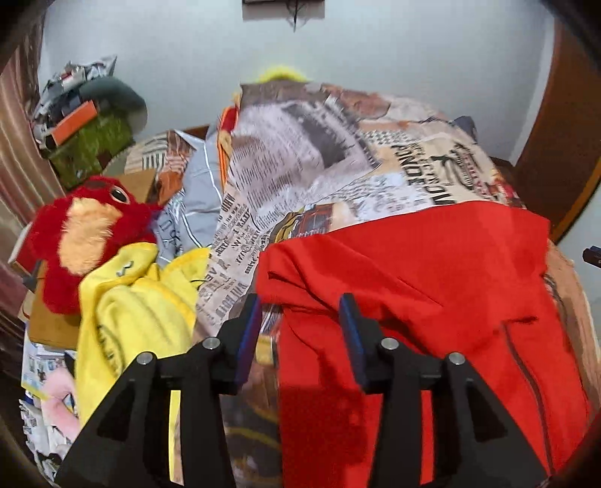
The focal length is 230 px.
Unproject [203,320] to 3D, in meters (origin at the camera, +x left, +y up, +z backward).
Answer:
(0.121, -0.096, -0.255)

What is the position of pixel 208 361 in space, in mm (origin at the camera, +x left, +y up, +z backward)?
(32, -41, -68)

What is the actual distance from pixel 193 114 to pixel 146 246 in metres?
1.194

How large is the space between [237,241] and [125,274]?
18.7 centimetres

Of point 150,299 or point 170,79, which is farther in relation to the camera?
point 170,79

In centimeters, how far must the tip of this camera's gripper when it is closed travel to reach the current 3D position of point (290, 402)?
14.0

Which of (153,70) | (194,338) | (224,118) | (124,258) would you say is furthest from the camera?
(153,70)

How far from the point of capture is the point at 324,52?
3.039ft

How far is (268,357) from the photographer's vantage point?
9.12 inches

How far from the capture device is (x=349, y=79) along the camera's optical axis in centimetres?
106.0

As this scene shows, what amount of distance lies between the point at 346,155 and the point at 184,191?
0.324 meters

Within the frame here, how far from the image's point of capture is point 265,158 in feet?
1.234

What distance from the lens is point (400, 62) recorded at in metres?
0.942

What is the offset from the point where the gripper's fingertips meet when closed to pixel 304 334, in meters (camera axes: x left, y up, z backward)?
(-0.004, -0.064, -0.104)

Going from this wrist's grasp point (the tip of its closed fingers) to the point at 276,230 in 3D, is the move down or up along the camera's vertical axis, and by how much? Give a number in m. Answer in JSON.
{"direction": "up", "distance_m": 0.055}

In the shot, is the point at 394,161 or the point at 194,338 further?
the point at 394,161

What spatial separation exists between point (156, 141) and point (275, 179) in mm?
611

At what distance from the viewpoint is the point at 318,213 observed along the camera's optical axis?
36.4 centimetres

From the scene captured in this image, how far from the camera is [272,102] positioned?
42.1cm

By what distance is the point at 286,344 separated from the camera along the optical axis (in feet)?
0.764

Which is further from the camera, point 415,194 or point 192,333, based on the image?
point 415,194

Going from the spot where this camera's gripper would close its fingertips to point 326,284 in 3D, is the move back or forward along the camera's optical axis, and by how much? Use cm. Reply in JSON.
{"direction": "forward", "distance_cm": 11.5}

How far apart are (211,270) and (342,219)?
0.210 metres

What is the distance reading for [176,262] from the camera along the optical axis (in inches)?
12.58

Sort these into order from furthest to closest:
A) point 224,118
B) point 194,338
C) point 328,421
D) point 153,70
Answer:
1. point 153,70
2. point 224,118
3. point 194,338
4. point 328,421

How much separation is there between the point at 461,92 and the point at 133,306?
1.873m

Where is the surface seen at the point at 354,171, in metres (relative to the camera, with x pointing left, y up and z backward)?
(-0.108, 0.145, -0.451)
